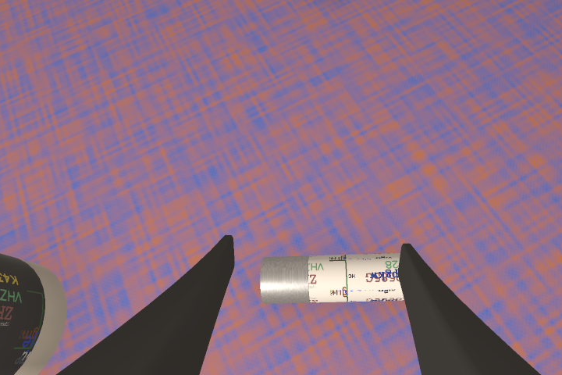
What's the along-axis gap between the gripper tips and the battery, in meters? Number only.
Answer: 0.008
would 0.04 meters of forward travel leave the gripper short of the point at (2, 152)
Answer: yes
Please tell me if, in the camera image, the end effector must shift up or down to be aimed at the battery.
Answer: down
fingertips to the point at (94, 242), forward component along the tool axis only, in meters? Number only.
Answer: 0.041
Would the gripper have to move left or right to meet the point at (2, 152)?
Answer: left
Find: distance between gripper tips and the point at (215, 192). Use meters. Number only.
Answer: 0.083
